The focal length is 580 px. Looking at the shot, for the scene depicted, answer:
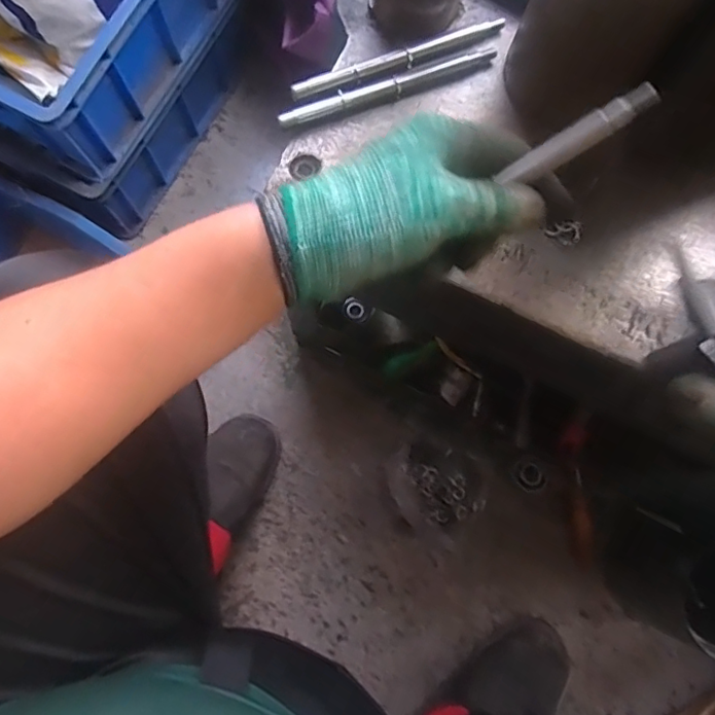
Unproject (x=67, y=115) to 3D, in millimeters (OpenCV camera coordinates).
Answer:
(-305, -254, 587)

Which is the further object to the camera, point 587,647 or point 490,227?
point 587,647

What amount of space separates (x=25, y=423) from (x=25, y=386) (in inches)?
0.67

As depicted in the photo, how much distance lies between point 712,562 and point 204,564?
1.891 feet

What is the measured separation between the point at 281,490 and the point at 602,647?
470mm

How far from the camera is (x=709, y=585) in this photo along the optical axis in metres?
0.675

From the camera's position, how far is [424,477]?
0.774 meters

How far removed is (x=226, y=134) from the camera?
88.6 centimetres

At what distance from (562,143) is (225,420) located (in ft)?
2.027

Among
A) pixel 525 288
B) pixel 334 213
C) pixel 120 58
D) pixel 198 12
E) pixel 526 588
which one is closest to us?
pixel 334 213

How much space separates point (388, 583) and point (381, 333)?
1.093 ft

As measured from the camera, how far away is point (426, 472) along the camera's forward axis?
2.543 ft

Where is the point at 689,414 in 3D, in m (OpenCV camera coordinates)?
(0.156, 0.026, 0.280)

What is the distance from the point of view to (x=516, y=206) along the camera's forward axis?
285 millimetres

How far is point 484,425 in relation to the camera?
0.789m

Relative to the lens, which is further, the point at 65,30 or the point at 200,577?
the point at 65,30

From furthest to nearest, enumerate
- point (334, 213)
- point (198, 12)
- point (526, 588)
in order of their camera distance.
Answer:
point (526, 588) → point (198, 12) → point (334, 213)

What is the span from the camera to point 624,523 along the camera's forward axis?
2.663ft

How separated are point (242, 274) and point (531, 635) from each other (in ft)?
2.178

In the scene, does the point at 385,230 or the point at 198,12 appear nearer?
the point at 385,230

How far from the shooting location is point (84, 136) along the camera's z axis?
63.4 cm

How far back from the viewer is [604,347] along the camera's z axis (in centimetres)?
38.6

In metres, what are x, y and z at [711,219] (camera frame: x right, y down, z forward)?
(0.245, -0.096, 0.408)
